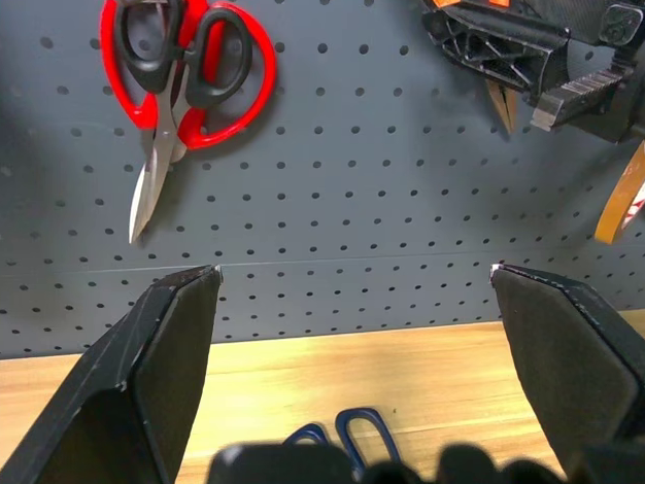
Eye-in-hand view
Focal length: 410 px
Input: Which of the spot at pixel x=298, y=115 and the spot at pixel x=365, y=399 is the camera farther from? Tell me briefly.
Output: The spot at pixel x=365, y=399.
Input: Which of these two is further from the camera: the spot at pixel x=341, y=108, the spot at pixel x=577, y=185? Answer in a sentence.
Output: The more distant is the spot at pixel x=577, y=185.
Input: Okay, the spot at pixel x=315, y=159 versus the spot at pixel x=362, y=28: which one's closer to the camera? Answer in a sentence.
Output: The nearer one is the spot at pixel x=362, y=28.
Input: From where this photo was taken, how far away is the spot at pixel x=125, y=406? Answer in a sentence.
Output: It's roughly 61 millimetres from the lens.
